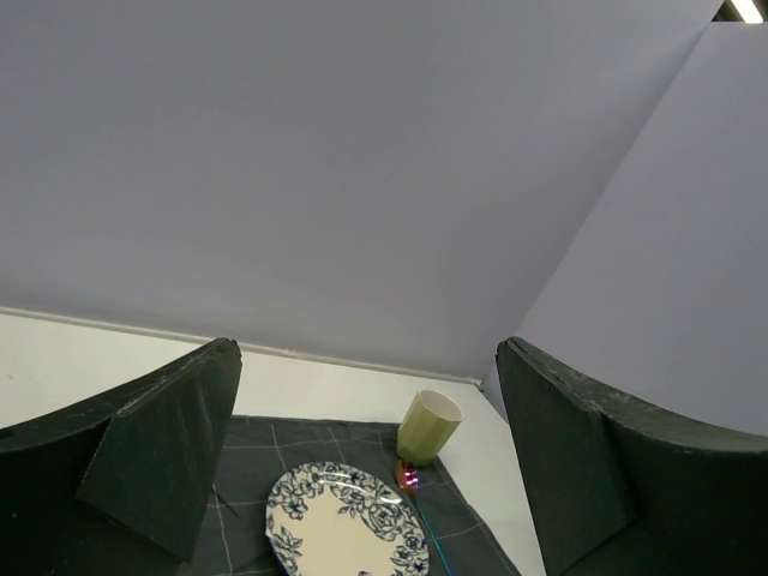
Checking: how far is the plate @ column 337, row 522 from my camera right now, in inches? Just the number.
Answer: 23.3
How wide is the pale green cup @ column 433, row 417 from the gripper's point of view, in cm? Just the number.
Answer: 7.8
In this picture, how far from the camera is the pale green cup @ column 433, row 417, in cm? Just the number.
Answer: 72.8
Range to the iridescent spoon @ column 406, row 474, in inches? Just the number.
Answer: 28.3
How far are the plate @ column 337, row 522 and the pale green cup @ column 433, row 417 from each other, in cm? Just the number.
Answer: 21.6
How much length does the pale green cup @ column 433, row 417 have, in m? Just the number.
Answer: 0.125
